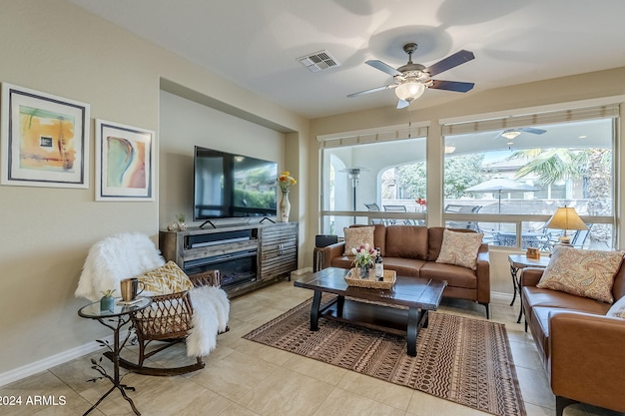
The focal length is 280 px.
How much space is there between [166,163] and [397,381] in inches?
129

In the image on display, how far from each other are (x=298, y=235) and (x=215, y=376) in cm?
299

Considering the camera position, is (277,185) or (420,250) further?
(277,185)

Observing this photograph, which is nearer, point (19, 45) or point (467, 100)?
point (19, 45)

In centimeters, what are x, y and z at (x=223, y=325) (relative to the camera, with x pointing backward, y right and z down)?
(-233, -74, 97)

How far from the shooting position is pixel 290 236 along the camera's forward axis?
4.72 meters

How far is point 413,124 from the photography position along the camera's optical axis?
176 inches

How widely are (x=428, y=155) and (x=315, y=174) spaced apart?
2.01m

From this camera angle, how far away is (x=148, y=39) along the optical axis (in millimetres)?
2805

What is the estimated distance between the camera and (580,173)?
3608 mm

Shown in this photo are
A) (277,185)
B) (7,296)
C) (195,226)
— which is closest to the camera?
(7,296)

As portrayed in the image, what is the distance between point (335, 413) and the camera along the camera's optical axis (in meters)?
1.72

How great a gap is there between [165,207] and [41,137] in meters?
1.38

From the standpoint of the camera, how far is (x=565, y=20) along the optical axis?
2451 mm

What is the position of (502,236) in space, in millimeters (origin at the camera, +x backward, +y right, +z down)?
(-4012, 2721, 413)

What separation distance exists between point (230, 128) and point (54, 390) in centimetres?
339

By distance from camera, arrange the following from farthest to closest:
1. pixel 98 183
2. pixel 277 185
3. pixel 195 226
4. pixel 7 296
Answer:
pixel 277 185 > pixel 195 226 > pixel 98 183 > pixel 7 296

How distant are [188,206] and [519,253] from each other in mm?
4492

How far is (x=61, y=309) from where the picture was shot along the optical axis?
2287 millimetres

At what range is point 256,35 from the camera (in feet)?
8.96

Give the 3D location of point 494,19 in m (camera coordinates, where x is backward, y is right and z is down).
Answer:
(-2.44, 1.59, -1.65)

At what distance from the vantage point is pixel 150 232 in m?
2.89

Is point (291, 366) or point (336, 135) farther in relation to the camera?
point (336, 135)
